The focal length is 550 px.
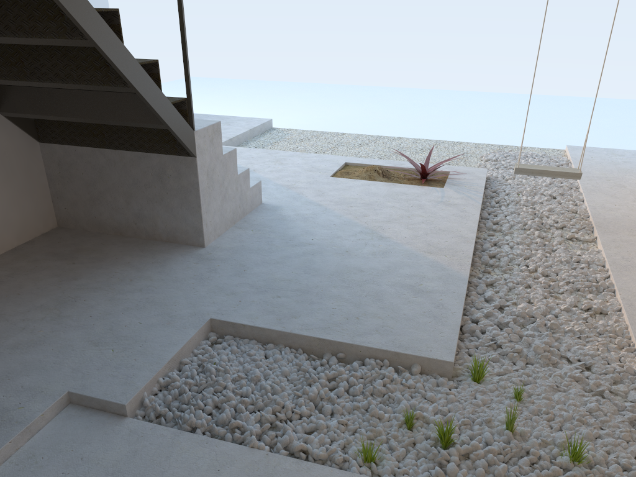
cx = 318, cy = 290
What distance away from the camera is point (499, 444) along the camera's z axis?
2.03 metres

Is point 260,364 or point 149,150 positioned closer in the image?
point 260,364

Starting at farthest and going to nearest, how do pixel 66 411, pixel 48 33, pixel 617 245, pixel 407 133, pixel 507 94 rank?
1. pixel 507 94
2. pixel 407 133
3. pixel 617 245
4. pixel 48 33
5. pixel 66 411

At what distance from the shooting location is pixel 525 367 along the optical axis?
254 centimetres

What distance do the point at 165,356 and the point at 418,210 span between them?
2.44m

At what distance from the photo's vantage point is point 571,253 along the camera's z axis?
3.71m

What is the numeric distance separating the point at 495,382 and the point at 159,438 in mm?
1424

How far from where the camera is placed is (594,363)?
255 cm

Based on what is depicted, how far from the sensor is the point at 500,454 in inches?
80.0

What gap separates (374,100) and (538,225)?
1040cm

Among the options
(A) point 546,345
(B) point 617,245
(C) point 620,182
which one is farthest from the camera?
(C) point 620,182

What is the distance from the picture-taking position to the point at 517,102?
44.6 feet

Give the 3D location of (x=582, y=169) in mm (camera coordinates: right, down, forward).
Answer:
(2648, -1213, 5495)

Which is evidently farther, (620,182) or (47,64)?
(620,182)

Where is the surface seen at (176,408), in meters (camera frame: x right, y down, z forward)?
(-0.59, 0.49, 2.27)

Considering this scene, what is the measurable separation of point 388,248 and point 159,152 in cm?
153

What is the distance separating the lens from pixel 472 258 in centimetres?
355

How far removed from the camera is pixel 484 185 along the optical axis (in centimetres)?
477

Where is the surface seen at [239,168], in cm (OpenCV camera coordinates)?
(-57, -89, 397)

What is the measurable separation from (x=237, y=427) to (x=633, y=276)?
2.61 m

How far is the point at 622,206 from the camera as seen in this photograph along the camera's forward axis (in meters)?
4.49

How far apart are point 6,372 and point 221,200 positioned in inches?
68.9
